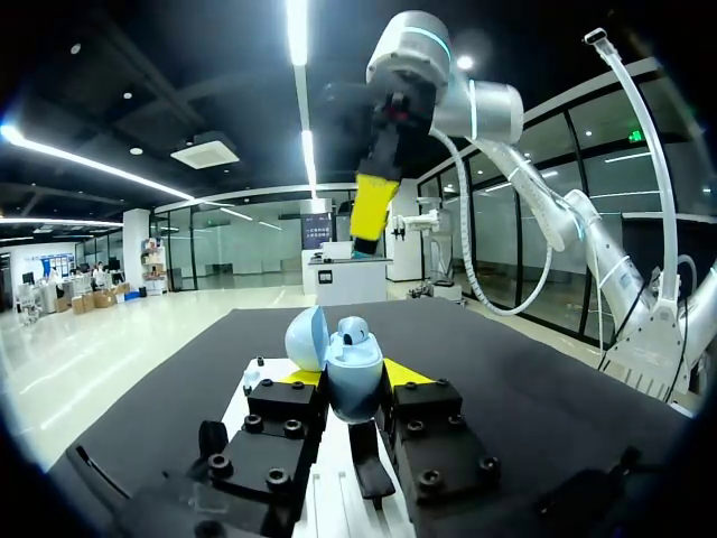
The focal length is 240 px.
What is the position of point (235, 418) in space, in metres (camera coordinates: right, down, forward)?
(-0.130, 0.151, 0.184)

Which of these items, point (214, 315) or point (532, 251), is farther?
point (214, 315)

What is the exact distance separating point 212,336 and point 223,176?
495.0 centimetres

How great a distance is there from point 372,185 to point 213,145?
3.645 m

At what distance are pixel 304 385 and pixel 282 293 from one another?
435.1 cm

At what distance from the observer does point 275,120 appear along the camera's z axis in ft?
8.605

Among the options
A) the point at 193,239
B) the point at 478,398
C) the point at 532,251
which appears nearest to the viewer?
the point at 478,398

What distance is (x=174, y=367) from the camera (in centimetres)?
27.6

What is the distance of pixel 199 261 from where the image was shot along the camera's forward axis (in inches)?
176.29

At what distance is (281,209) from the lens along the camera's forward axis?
4.701m

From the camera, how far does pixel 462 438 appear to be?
5.8cm

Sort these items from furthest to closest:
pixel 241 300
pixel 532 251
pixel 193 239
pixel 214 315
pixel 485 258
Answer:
pixel 193 239, pixel 241 300, pixel 485 258, pixel 214 315, pixel 532 251

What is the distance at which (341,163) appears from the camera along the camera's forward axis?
4.267m

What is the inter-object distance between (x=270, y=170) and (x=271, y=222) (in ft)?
3.617

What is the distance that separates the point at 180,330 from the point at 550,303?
13.663 ft

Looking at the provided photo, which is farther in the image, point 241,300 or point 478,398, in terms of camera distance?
point 241,300

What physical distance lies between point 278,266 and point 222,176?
2336 mm

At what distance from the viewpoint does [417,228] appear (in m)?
3.151

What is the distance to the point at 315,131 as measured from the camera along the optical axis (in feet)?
10.019

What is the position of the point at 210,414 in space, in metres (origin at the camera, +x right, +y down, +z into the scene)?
(-0.171, 0.159, 0.189)

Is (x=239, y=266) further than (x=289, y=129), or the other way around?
(x=239, y=266)

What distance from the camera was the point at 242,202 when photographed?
15.050 ft

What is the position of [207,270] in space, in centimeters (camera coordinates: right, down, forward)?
(-346.6, -5.1, 450.7)
